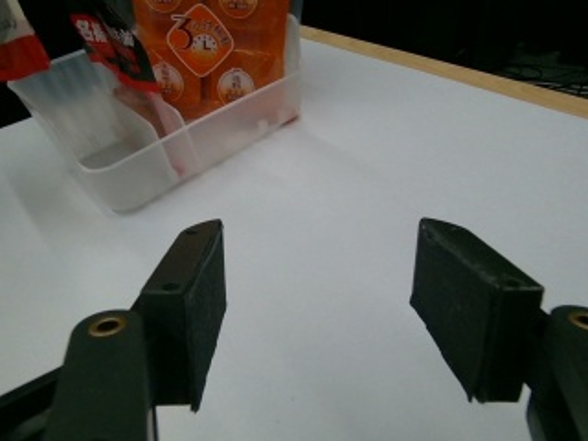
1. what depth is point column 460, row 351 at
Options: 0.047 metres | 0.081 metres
0.081 metres
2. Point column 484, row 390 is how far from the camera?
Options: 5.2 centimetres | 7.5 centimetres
7.5 centimetres
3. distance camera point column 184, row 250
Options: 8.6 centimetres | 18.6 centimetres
8.6 centimetres
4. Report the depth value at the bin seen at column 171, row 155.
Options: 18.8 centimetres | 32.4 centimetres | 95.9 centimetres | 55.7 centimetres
32.4 centimetres
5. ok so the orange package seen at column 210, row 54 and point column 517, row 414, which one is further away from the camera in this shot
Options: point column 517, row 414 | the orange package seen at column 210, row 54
the orange package seen at column 210, row 54
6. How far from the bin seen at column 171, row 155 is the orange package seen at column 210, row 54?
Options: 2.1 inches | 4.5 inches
4.5 inches
